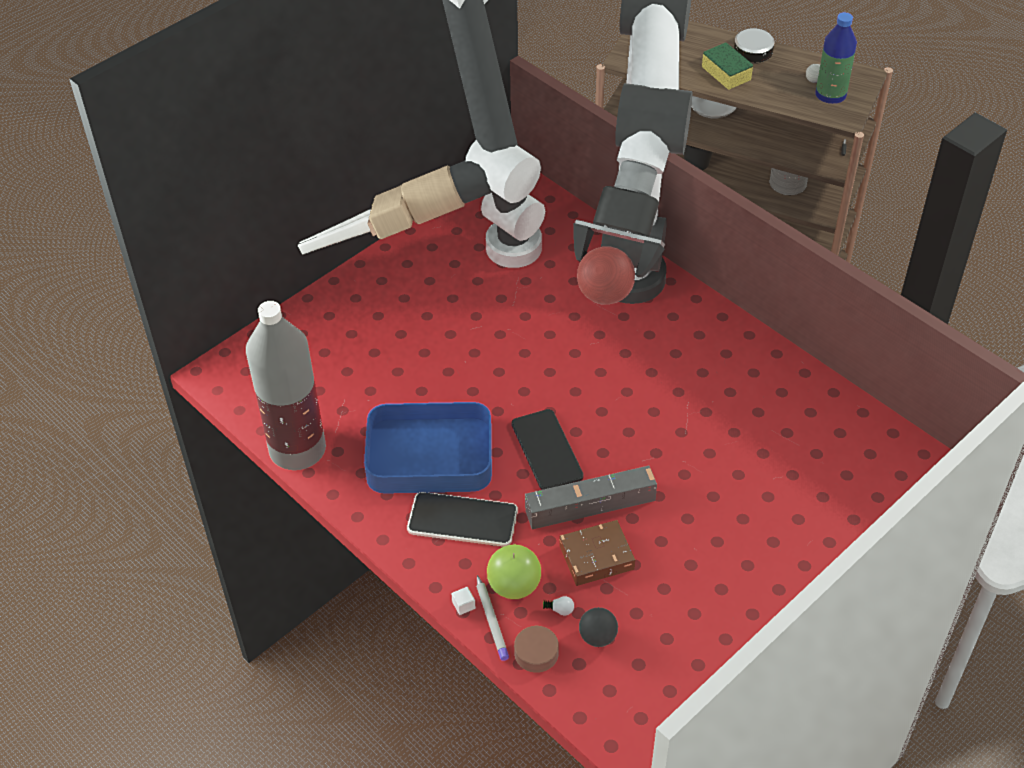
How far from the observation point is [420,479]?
2.215m

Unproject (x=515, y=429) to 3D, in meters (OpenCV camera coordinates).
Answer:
(0.005, 0.070, 2.306)

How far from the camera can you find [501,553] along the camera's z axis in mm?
2088

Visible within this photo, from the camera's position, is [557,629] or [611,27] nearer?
[557,629]

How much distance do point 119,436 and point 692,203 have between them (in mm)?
1658

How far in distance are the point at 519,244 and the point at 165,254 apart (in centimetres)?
60.9

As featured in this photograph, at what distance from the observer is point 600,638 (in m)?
2.029

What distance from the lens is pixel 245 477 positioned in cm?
270.4

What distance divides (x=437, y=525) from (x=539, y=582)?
0.177 m

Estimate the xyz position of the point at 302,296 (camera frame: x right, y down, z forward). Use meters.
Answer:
(-0.352, -0.147, 2.509)

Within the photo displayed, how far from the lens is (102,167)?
2053 millimetres

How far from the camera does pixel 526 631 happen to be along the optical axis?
6.742 ft

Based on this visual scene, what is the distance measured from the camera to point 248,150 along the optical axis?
7.346ft

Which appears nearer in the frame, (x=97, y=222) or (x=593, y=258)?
(x=593, y=258)

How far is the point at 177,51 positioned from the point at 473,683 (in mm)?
1514

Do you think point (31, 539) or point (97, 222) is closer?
point (31, 539)

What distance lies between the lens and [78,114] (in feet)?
13.901
